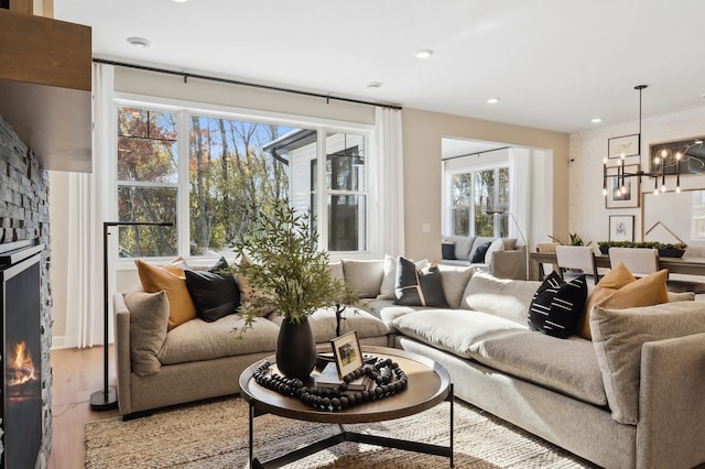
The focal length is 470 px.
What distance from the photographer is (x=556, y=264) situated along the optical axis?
535 centimetres

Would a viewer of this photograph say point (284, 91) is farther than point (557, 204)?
No

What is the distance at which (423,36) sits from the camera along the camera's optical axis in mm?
3703

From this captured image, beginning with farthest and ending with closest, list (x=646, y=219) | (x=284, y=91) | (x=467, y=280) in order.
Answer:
(x=646, y=219)
(x=284, y=91)
(x=467, y=280)

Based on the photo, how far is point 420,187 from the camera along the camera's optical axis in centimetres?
589

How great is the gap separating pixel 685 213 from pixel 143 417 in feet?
21.0

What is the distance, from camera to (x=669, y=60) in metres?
4.17

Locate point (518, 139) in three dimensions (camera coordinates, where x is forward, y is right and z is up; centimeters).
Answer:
(680, 240, 138)

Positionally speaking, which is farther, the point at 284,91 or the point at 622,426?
the point at 284,91

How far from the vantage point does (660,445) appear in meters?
1.85

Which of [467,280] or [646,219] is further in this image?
[646,219]

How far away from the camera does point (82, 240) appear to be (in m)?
4.14

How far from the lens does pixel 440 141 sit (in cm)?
606

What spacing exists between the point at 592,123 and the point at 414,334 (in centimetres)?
512

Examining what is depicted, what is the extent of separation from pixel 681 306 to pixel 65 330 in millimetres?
4588

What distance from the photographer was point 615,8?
3.21 metres

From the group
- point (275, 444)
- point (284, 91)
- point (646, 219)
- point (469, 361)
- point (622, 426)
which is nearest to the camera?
point (622, 426)

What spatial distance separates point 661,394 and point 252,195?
410 centimetres

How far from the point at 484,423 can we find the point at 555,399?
0.50 metres

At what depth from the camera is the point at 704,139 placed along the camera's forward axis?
573 cm

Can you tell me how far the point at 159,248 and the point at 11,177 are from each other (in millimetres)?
3502

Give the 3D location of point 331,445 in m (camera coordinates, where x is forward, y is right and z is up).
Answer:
(2.17, -0.10, -0.98)

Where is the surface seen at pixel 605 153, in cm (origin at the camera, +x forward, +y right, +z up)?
(684, 368, 118)
